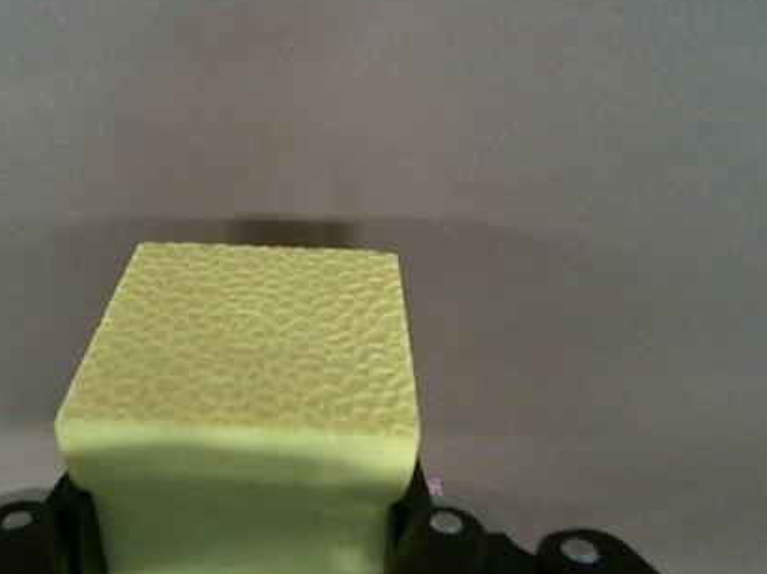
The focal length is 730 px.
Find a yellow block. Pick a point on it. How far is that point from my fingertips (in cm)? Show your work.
Where the fingertips would meet: at (254, 478), depth ≈ 16.4 cm
Yellow block: at (238, 421), depth ≈ 11.5 cm
Forward = object depth − fingertip depth = 11.5 − 16.4 = -4.9 cm
Right of the fingertips ≈ 0.1 cm
Down from the fingertips ≈ -2.8 cm
Distance = √(forward² + right² + down²) = √((-4.9)² + 0.1² + (-2.8)²) = 5.6 cm
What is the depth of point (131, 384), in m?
0.12
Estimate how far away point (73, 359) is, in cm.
21.3
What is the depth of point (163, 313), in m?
0.14
